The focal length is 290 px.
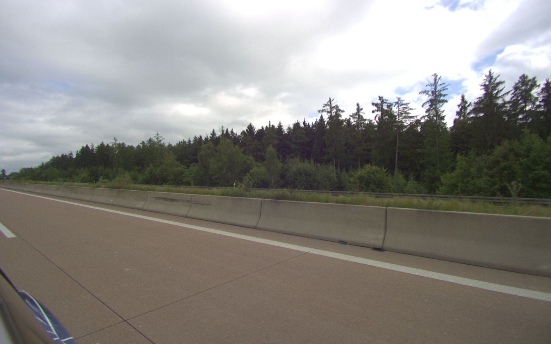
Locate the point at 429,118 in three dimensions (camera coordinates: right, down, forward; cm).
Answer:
(3967, -1284, 7186)

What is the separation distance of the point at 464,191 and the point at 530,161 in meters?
8.00

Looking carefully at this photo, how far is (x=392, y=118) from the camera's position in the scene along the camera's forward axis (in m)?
76.5

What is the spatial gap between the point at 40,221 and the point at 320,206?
9.44 m

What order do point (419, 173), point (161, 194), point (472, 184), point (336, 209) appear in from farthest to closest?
point (419, 173)
point (472, 184)
point (161, 194)
point (336, 209)

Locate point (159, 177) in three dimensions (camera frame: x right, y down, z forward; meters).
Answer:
(-30.66, 1.73, 78.47)

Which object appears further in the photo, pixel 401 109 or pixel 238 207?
pixel 401 109

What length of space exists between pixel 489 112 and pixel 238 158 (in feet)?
186

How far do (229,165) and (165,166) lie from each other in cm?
2393

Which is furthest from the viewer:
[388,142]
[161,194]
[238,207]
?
[388,142]

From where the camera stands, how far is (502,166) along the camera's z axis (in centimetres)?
3181

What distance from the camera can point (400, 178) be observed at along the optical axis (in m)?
55.5

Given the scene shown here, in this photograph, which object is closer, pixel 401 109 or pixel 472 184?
pixel 472 184

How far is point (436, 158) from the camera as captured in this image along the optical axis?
204 ft

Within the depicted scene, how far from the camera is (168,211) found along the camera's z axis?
11099mm

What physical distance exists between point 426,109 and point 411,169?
46.1 ft

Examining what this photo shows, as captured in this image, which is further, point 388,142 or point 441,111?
point 388,142

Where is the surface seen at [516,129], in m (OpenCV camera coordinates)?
(54.10, -8.84, 63.03)

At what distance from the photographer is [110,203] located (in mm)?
14904

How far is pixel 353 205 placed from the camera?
6.29 m

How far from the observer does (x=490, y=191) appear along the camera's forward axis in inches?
1242

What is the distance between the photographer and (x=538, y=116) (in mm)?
59850

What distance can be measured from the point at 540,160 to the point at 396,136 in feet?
148
